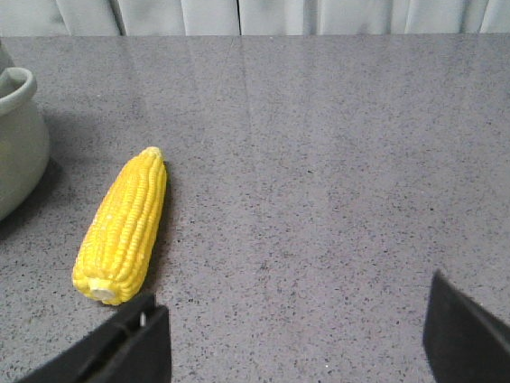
If the end effector travels 14 centimetres straight along where it's pointed, does it stop short of the corn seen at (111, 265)?
Answer:
Yes.
Right or left: which way to slide the gripper toward the corn?
Answer:
Left.
